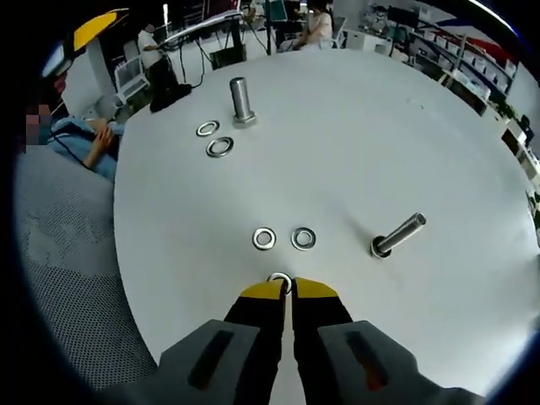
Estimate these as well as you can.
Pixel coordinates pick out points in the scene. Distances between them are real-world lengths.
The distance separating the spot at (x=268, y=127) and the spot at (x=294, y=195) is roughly 10.5 centimeters.
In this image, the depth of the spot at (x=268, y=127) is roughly 21.0 centimeters.
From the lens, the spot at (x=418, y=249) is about 12.1 centimeters away.
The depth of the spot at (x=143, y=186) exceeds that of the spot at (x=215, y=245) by 3.9 centimeters.
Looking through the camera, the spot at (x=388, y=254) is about 11.6 centimeters away.
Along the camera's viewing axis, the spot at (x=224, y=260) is 12.8 centimeters out.
